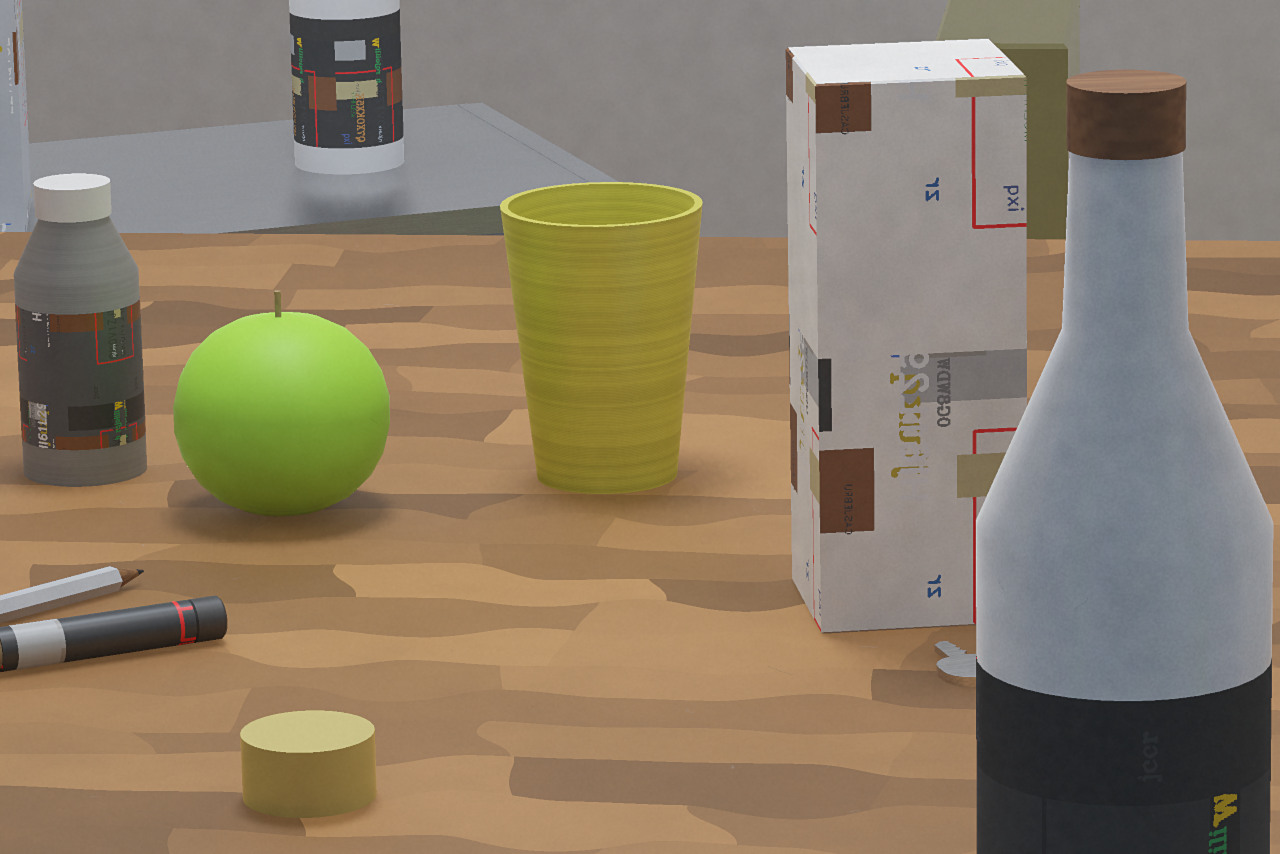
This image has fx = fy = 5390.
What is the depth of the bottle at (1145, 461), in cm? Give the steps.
Physical span ≈ 6.2 cm
Edge pixels: (1002, 461), (1246, 461)
Span in the image = 1246 - 1002 = 244 px
Distance from the camera = focal length · physical span / span in the image = 5390 · 6.2 / 244 = 137.0 cm
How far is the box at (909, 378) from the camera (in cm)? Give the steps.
Physical span ≈ 20.9 cm
Edge pixels: (905, 42), (912, 628)
Span in the image = √((912 - 905)² + (628 - 42)²) = 586 px
Distance from the camera = focal length · physical span / span in the image = 5390 · 20.9 / 586 = 192.2 cm
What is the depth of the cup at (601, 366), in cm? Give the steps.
Physical span ≈ 12.8 cm
Edge pixels: (601, 182), (601, 493)
Span in the image = 493 - 182 = 311 px
Distance from the camera = focal length · physical span / span in the image = 5390 · 12.8 / 311 = 221.8 cm
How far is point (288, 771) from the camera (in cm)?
173.4
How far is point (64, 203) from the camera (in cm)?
210.7
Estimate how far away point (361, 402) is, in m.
2.053
